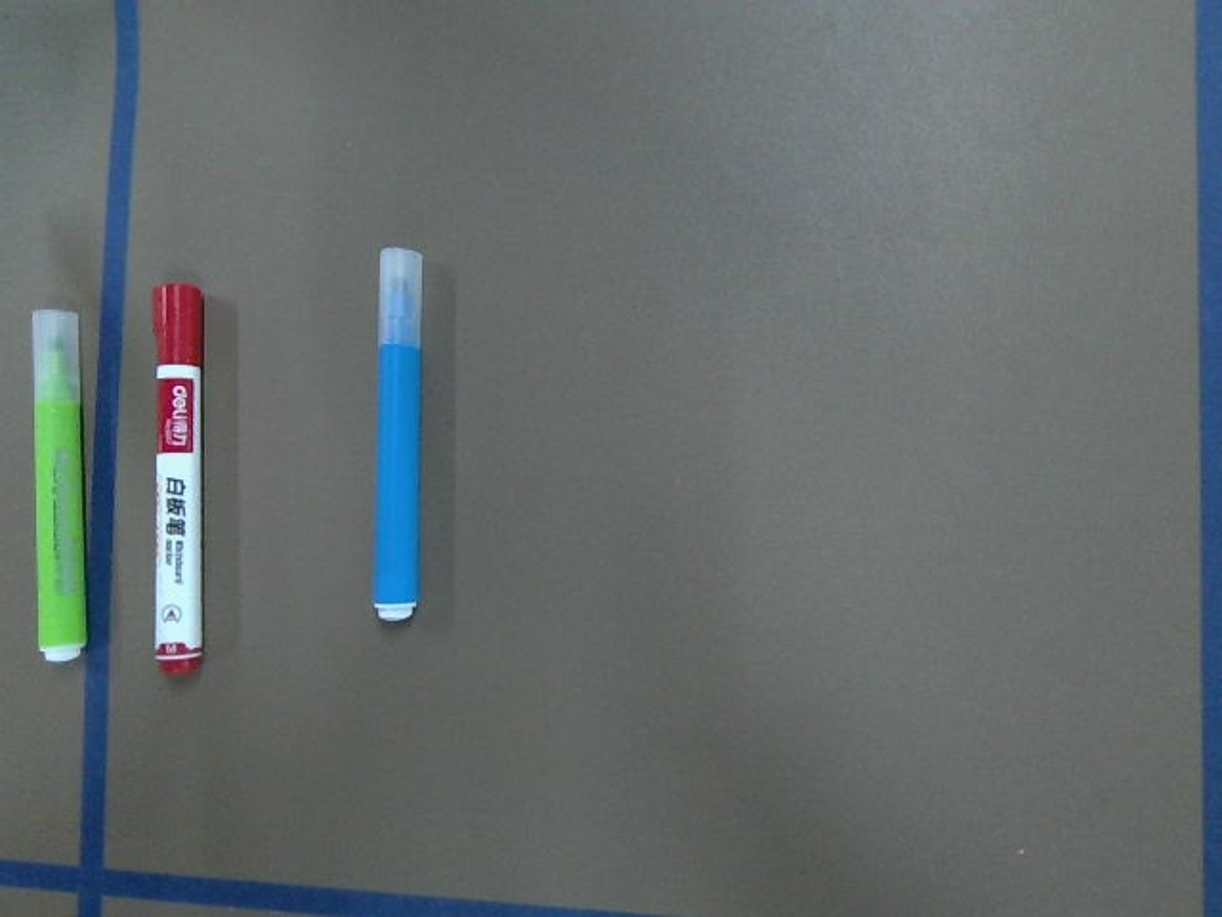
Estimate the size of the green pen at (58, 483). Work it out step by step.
Real size: about 13.4 cm
Edges: (56, 310), (62, 661)
Size in pixels = sqrt((62 - 56)^2 + (661 - 310)^2) = 351 px
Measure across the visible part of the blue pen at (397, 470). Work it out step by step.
Real size: about 13.4 cm
Edges: (395, 620), (402, 249)
Size in pixels = sqrt((402 - 395)^2 + (620 - 249)^2) = 371 px
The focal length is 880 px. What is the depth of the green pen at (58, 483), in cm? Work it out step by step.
Distance = focal length * real size / size in pixels = 880 * 13.4 / 351 = 33.6 cm
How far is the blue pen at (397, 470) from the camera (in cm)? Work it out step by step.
Distance = focal length * real size / size in pixels = 880 * 13.4 / 371 = 31.8 cm
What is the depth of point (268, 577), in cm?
33.1
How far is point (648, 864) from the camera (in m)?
0.305
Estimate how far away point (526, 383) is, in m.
0.322
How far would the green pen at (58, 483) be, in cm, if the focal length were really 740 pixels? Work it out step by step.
Distance = focal length * real size / size in pixels = 740 * 13.4 / 351 = 28.3 cm
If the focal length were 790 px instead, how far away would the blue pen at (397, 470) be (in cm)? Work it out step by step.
Distance = focal length * real size / size in pixels = 790 * 13.4 / 371 = 28.5 cm
